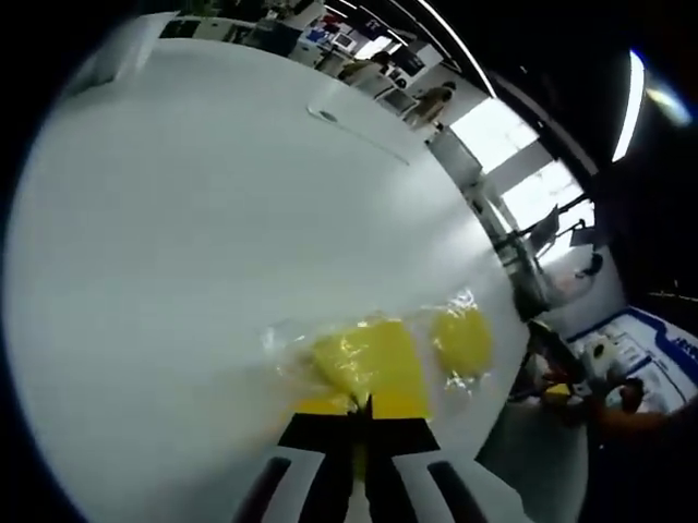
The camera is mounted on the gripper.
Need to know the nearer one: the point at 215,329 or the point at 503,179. the point at 215,329
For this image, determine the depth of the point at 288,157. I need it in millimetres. 223 millimeters
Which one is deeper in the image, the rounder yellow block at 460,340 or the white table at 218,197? the rounder yellow block
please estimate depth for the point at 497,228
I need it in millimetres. 1829 millimeters
